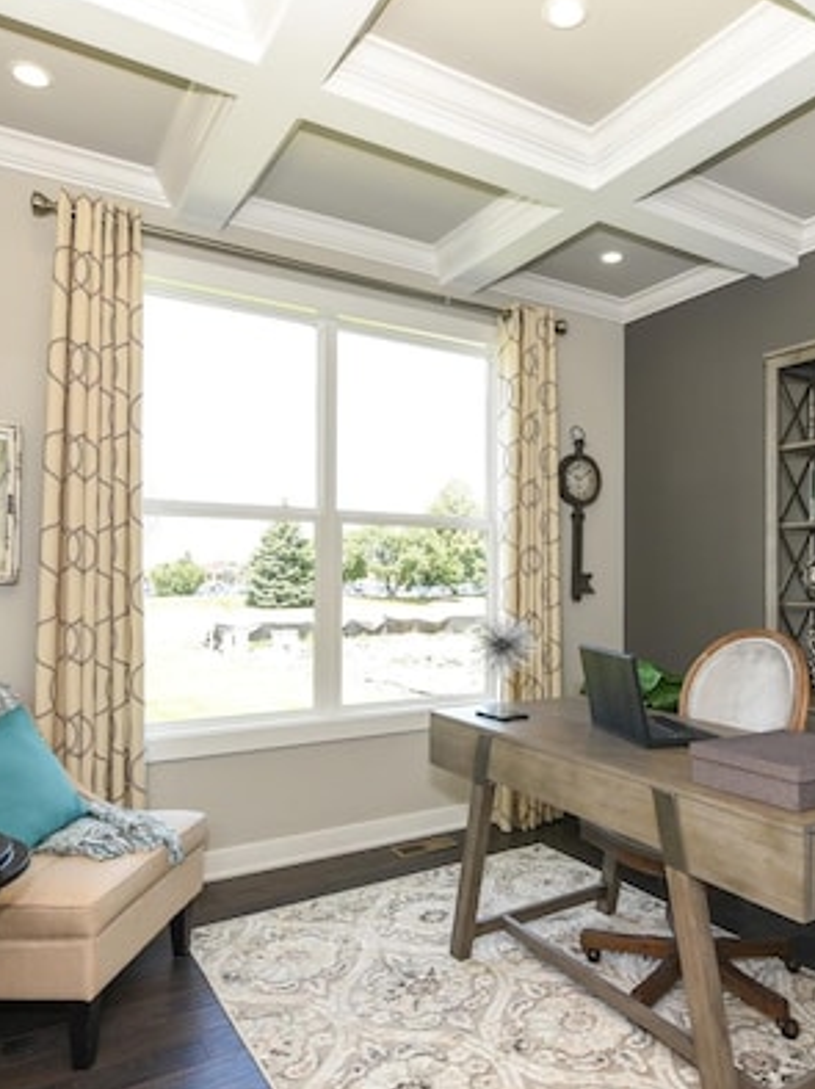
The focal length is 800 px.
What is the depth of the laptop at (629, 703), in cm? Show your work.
Edges: (582, 646), (688, 746)
Physical size ≈ 41.0 cm
Size in pixels = √((688 − 582)² + (746 − 646)²) = 146 px
Distance from the camera = focal length × physical size ÷ size in pixels = 800 × 41.0 ÷ 146 = 224.7 cm
